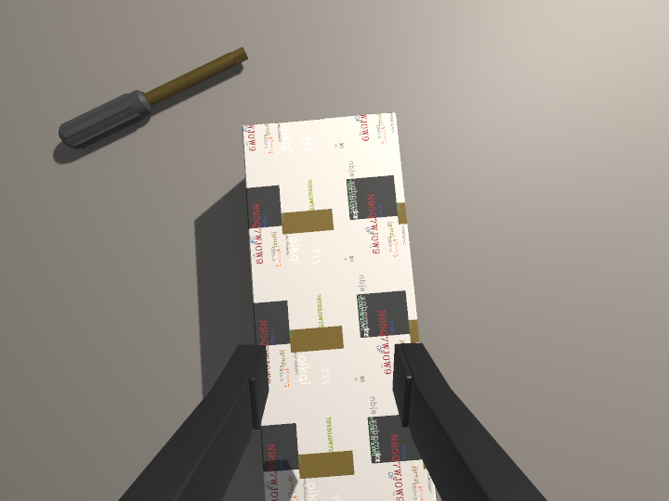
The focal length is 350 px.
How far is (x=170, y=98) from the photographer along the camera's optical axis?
26.6 cm

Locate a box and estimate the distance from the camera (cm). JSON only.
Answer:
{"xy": [332, 308], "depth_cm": 19.0}

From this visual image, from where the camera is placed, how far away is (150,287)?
9.98 inches

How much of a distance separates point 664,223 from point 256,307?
290 millimetres

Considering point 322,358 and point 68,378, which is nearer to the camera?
point 322,358

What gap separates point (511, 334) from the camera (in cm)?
24.6

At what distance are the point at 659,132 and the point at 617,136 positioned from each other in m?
0.031

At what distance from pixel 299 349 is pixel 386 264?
66mm

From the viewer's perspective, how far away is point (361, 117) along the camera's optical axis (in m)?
0.200

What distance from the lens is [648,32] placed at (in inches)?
10.40

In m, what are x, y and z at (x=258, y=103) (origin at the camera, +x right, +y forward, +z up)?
(-0.057, 0.265, 0.112)

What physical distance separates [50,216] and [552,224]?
1.208 feet

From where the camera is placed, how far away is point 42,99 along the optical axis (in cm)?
26.8

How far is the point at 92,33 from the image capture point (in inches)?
10.73

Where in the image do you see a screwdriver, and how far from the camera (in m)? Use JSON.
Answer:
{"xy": [138, 104], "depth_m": 0.249}

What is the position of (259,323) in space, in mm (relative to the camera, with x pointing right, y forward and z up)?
(-41, 190, -40)

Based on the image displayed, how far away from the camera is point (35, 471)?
24.3 centimetres

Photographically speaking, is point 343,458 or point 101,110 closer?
point 343,458

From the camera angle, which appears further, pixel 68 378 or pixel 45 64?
pixel 45 64
